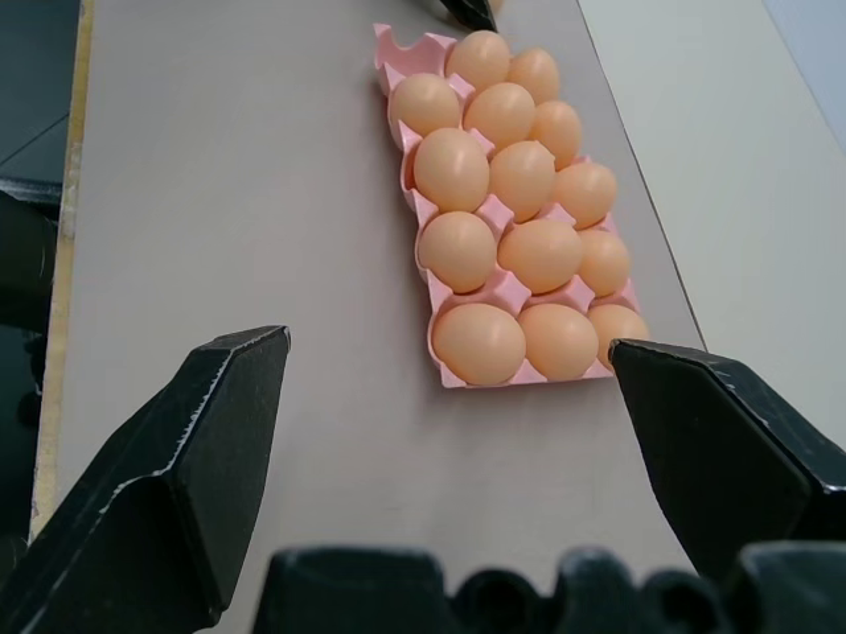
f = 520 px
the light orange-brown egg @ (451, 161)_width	4 cm
